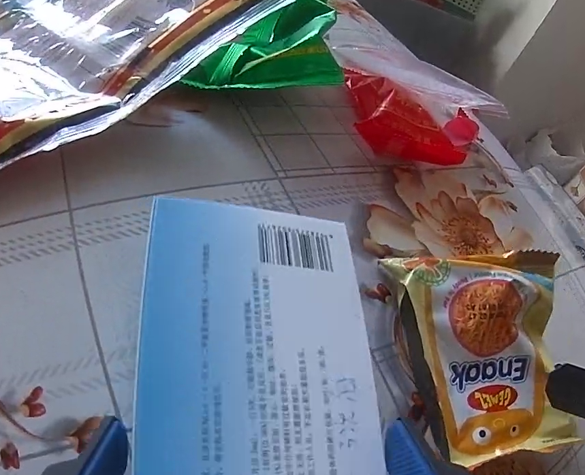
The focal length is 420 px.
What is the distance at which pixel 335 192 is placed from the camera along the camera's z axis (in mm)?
216

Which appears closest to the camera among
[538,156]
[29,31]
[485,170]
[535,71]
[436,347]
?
[436,347]

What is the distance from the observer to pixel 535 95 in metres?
1.250

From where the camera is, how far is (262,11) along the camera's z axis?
0.645 ft

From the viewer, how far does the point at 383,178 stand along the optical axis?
0.240m

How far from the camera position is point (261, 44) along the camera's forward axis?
0.275 m

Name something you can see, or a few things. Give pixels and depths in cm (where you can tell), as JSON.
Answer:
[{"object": "yellow Enaak snack packet", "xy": [484, 353], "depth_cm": 14.9}, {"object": "light blue box", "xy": [253, 380], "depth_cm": 10.6}, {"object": "red wrapper", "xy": [409, 128], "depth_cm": 24.4}, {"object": "large clear-and-red bag", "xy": [89, 47]}, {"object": "green bag", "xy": [273, 60], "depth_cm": 22.1}]

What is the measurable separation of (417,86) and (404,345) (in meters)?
0.170

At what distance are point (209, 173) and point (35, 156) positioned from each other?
3.37 inches

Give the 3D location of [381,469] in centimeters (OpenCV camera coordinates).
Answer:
(2.6, 6.3, 10.1)

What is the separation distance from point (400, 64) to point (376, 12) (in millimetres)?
857

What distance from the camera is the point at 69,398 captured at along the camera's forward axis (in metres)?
0.114

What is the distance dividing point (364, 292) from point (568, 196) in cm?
149.5

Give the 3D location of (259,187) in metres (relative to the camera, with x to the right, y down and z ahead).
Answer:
(-0.015, -0.024, 0.200)

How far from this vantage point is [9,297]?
12.8 centimetres

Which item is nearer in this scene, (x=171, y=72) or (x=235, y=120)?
(x=171, y=72)

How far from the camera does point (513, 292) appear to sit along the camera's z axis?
0.154 meters

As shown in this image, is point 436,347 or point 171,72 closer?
point 436,347
